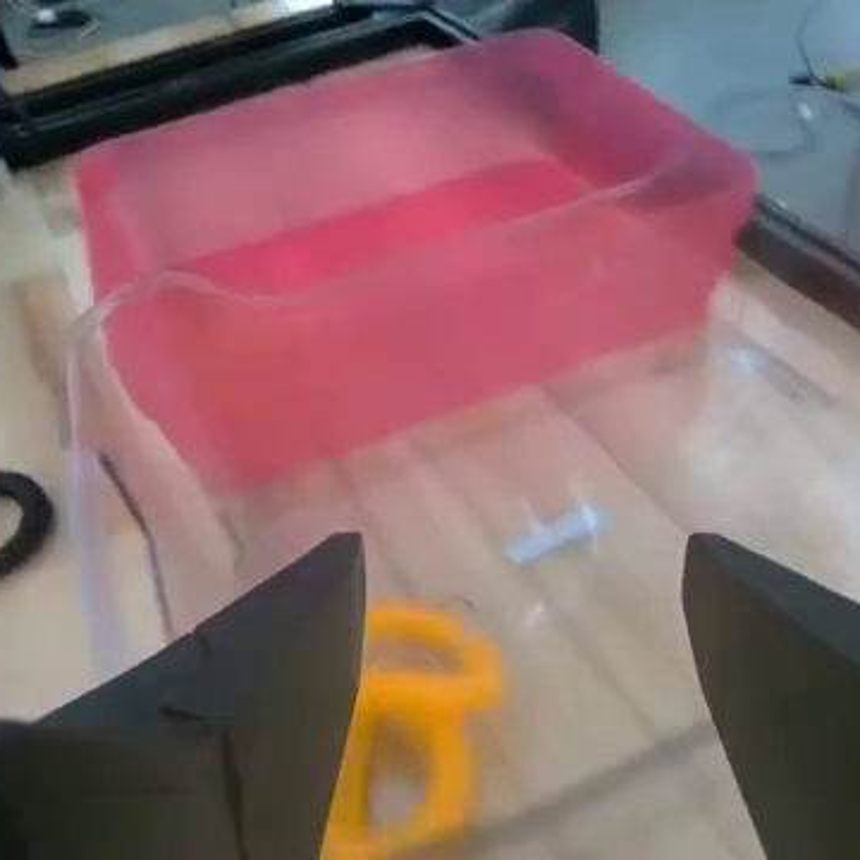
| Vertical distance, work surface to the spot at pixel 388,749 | 0.0 inches. |
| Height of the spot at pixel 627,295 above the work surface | 0.7 inches. |
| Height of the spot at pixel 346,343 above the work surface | 1.9 inches. |
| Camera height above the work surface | 8.8 inches. |
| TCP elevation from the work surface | 5.0 inches. |
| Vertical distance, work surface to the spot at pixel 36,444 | 0.0 inches. |
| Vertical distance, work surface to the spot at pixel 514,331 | 0.9 inches. |
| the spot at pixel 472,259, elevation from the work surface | 2.4 inches. |
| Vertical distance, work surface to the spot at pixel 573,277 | 1.5 inches. |
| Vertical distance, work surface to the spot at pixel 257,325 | 2.7 inches. |
